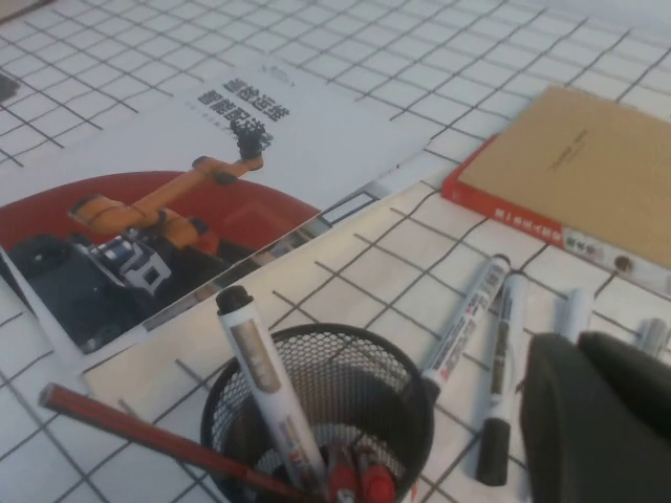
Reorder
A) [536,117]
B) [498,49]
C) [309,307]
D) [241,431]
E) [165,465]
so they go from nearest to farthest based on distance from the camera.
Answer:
1. [241,431]
2. [165,465]
3. [309,307]
4. [536,117]
5. [498,49]

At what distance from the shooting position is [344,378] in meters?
0.329

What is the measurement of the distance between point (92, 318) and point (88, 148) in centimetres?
18.8

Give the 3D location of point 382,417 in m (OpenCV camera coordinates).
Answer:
(0.028, 0.081, 0.323)

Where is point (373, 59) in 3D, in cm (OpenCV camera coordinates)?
(5.0, -21.3, 67.7)

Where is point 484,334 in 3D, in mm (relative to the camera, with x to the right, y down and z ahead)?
(99, 48, 399)

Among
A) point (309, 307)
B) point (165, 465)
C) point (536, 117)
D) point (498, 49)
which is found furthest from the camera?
point (498, 49)

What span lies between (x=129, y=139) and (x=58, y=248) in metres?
0.126

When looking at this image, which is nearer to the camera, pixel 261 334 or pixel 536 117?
pixel 261 334

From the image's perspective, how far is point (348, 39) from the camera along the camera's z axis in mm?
714

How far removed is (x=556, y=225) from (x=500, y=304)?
0.081 metres

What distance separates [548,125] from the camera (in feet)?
1.710

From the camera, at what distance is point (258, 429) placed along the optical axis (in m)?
0.311

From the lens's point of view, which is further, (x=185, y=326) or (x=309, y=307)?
(x=309, y=307)

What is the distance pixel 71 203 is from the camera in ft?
1.524

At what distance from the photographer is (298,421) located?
0.266 meters

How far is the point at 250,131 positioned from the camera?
514 millimetres

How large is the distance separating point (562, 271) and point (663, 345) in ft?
0.261

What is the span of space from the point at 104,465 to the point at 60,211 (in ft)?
0.643

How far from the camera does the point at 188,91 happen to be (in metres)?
0.561

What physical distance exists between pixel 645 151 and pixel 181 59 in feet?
1.572

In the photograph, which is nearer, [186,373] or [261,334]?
[261,334]

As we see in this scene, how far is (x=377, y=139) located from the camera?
497 millimetres
